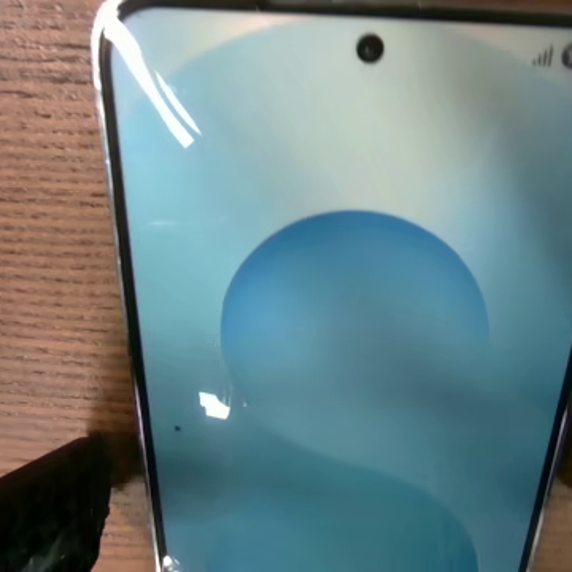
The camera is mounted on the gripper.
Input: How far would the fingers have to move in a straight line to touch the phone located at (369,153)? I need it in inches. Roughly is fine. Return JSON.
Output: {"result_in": 2}
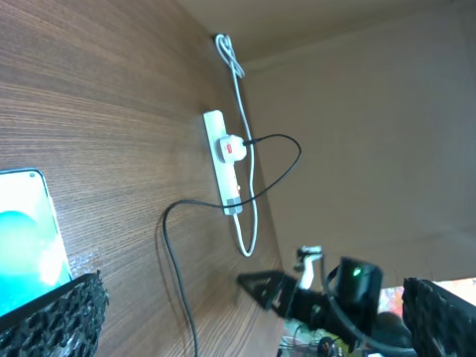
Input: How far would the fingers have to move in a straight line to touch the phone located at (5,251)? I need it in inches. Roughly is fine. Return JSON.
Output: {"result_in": 8}
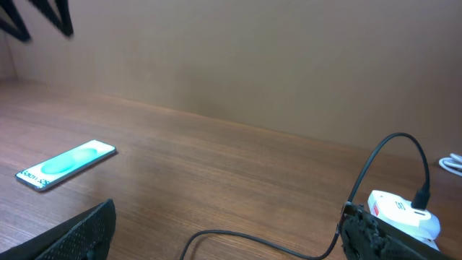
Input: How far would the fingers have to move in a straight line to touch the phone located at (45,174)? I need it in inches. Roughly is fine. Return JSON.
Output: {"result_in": 16}
